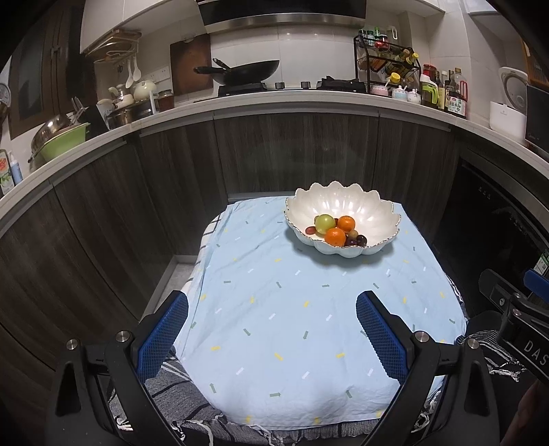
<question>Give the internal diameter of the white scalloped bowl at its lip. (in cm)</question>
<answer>26.9</answer>
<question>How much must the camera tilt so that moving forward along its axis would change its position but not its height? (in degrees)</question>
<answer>34</answer>
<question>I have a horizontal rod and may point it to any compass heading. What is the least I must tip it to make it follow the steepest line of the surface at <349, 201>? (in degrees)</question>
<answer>46</answer>
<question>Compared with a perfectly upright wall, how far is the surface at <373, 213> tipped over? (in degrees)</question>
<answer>41</answer>
